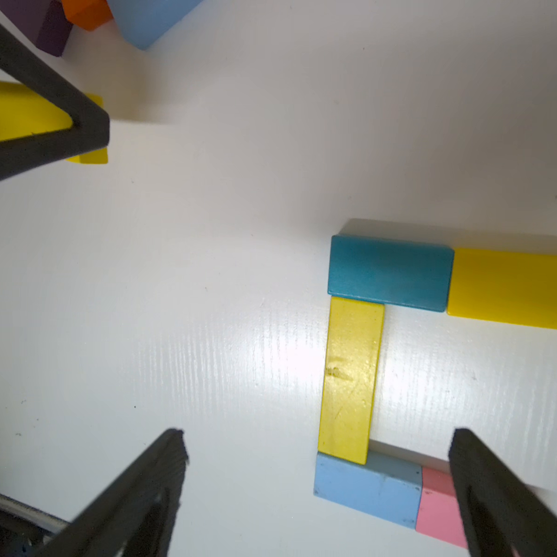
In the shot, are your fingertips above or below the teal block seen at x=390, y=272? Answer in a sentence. In the shot, the fingertips are below the teal block seen at x=390, y=272.
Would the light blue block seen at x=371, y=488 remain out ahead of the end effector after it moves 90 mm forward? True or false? False.
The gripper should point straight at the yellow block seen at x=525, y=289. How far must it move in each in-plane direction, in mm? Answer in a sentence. Pointing the fingers straight at the yellow block seen at x=525, y=289 calls for a shift of 95 mm right and 20 mm up.
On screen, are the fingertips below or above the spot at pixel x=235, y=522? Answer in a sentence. The fingertips appear above the spot at pixel x=235, y=522 in the image.
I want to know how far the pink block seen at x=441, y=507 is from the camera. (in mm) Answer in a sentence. The camera sees the pink block seen at x=441, y=507 at a depth of 167 mm.
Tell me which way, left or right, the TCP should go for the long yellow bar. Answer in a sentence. To line up with the long yellow bar, the gripper must shift right.
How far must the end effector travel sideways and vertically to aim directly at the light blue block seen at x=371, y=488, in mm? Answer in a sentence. For a straight-on approach to the light blue block seen at x=371, y=488, shift the end effector 33 mm right and 92 mm down.
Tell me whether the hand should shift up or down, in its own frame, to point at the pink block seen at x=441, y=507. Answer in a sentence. For pointing at the pink block seen at x=441, y=507, the required vertical shift in gripper coordinates is down.
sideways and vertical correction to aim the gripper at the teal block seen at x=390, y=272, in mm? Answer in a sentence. To center the teal block seen at x=390, y=272 on the tool axis, the gripper moves 38 mm right and 20 mm up.
